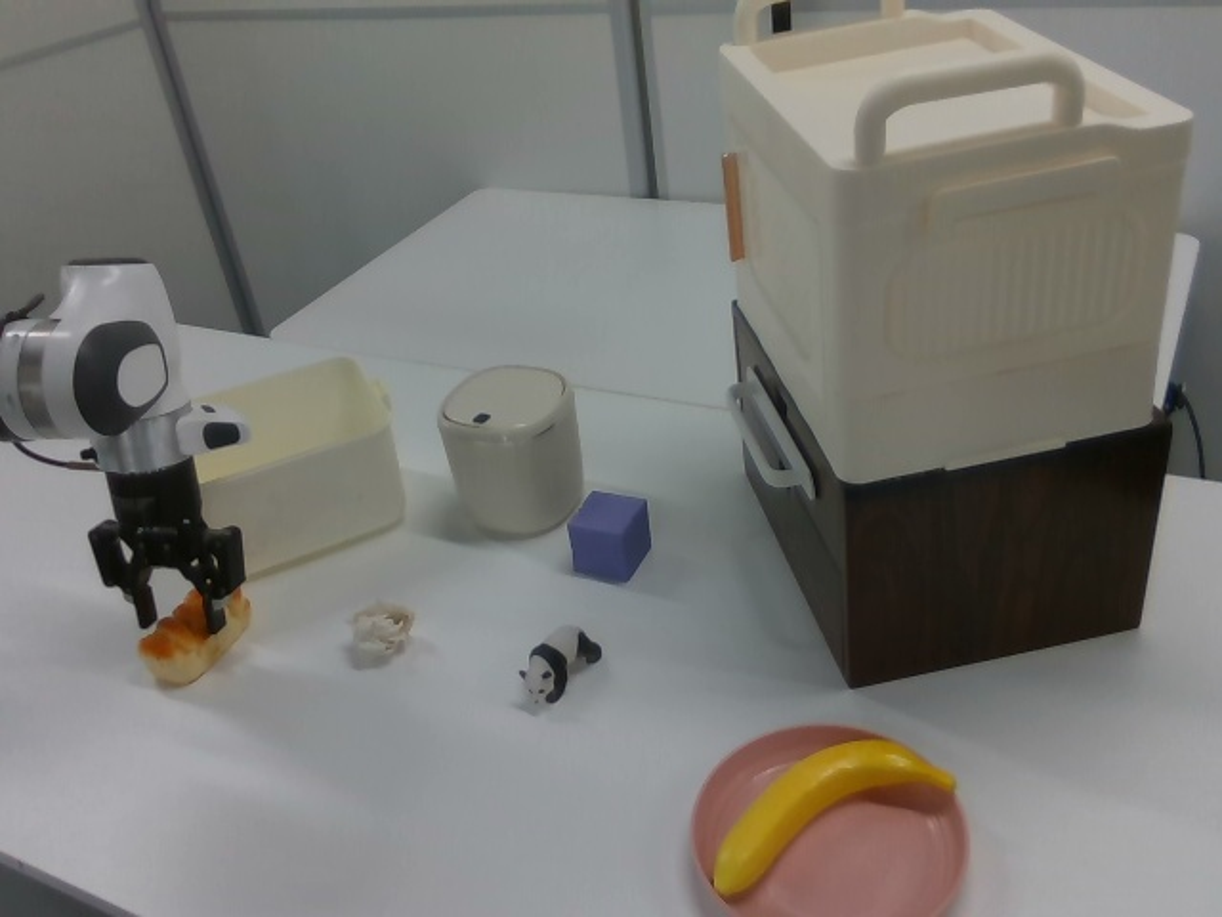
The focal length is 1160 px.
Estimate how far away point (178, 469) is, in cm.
104.1
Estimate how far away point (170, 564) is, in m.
1.072
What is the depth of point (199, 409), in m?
1.046
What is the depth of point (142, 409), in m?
0.941
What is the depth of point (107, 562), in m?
1.086
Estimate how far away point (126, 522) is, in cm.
103.3
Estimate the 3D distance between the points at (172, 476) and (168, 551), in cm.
7.5
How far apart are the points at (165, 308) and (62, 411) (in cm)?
14.6
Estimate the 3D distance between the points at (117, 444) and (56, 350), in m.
0.133
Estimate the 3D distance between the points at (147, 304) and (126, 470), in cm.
15.3
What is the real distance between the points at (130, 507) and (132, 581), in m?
0.099
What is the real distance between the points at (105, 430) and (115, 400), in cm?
2.9
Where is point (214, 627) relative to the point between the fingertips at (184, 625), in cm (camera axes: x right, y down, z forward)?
3.6, -0.1, -2.0
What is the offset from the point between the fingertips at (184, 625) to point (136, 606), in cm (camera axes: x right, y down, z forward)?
-4.1, -2.0, -1.0
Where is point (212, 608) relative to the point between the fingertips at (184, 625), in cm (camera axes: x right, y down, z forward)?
3.6, -2.0, -2.4
